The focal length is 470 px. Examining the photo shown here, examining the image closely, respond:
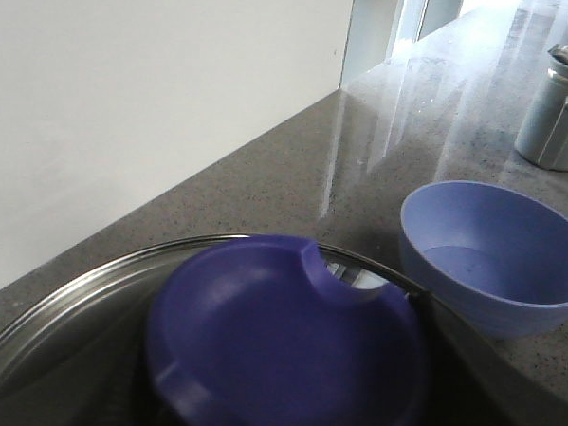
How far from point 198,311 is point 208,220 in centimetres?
35.2

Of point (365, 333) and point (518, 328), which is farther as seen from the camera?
point (518, 328)

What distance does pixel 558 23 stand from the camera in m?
1.269

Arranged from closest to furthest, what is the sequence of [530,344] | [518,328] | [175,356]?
[175,356], [518,328], [530,344]

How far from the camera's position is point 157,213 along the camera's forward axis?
17.49 inches

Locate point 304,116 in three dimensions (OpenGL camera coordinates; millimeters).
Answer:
(29, 135, -645)

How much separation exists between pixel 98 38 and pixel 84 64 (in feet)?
0.071

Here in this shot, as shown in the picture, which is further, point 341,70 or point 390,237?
point 341,70

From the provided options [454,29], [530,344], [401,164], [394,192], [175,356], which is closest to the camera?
[175,356]

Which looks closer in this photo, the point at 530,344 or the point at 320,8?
the point at 530,344

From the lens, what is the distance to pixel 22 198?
13.64 inches

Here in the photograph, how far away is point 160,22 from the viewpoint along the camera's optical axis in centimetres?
38.1

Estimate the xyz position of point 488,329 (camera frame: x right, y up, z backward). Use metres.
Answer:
(0.151, -0.086, -0.349)

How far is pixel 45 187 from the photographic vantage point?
1.175ft

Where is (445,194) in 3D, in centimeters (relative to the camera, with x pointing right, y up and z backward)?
(14.2, 1.7, -41.0)

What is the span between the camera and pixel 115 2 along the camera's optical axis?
0.339 meters

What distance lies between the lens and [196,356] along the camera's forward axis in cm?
9.0

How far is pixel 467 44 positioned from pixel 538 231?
75.0 cm

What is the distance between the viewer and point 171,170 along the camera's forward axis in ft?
1.534

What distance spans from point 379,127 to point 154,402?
1.948 ft

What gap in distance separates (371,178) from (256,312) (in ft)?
1.484

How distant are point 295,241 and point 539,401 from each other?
56mm

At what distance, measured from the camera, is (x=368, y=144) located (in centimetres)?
59.9
